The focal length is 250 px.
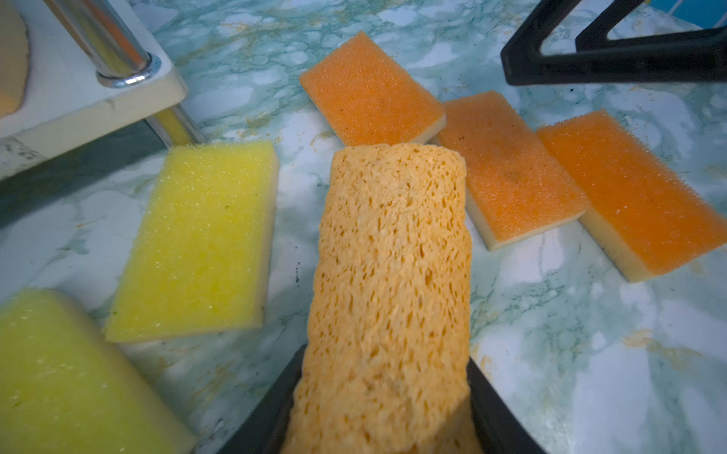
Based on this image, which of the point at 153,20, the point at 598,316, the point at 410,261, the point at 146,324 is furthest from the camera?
the point at 153,20

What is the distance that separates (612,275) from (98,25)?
0.308m

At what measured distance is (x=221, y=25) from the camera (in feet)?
0.965

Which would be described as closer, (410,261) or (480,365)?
(410,261)

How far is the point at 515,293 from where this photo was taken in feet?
0.507

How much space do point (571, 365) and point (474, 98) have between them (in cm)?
18.1

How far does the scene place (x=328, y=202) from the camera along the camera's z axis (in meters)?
0.096

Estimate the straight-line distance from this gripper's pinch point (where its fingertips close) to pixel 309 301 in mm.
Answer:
68

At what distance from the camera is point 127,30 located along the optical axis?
0.132 metres

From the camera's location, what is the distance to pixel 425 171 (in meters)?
0.101

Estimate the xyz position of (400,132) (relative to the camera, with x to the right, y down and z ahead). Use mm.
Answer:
(14, -50, 176)

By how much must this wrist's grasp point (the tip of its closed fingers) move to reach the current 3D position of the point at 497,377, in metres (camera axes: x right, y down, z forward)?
(0.062, 0.031, 0.039)

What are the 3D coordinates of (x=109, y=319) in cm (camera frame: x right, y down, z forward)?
(-13.0, 5.0, 12.3)

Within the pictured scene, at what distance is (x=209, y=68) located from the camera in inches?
10.02

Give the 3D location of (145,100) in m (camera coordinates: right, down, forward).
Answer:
(-0.132, -0.058, 0.143)

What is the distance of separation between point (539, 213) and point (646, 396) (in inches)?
3.93

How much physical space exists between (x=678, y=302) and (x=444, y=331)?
179 millimetres

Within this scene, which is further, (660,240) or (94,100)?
(660,240)

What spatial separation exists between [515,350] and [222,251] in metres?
0.169

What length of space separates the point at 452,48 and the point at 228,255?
29.0 centimetres

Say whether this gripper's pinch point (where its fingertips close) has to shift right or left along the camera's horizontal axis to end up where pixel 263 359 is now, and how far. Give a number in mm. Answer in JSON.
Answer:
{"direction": "left", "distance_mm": 61}

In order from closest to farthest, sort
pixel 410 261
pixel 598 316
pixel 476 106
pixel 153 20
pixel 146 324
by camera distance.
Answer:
pixel 410 261
pixel 146 324
pixel 598 316
pixel 476 106
pixel 153 20

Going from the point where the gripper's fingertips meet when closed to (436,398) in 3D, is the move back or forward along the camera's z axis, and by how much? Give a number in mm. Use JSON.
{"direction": "back", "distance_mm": 25}

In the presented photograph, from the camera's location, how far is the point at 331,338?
0.248 ft

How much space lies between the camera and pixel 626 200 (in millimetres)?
165

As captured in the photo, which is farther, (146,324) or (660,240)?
(660,240)

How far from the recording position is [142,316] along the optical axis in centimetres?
12.4
